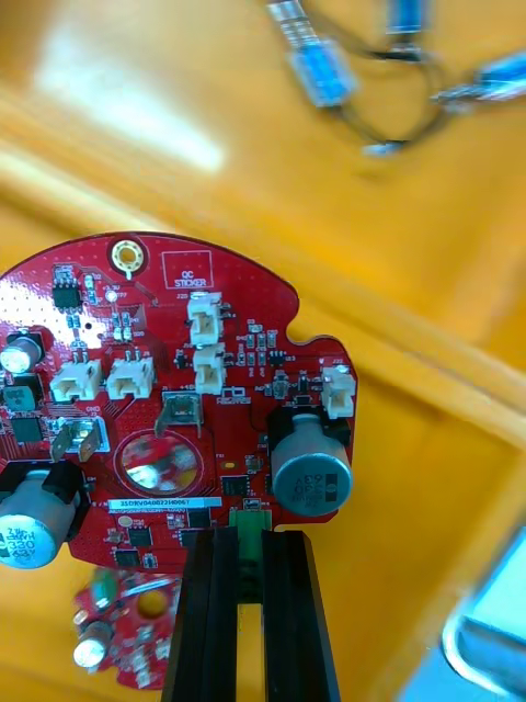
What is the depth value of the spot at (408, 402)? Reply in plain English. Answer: The estimated depth of the spot at (408, 402) from the camera is 24.6 centimetres.
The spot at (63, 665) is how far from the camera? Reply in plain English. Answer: The camera is separated from the spot at (63, 665) by 26.8 centimetres.
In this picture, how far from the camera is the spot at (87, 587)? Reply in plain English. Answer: From the lens, the spot at (87, 587) is about 25.8 centimetres away.
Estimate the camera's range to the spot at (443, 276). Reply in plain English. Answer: From the viewpoint of this photo, the spot at (443, 276) is 24.5 centimetres away.
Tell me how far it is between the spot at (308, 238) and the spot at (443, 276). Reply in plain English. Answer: The 3D distance between the spot at (308, 238) and the spot at (443, 276) comes to 8.2 centimetres.
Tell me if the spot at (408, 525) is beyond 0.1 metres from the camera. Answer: yes
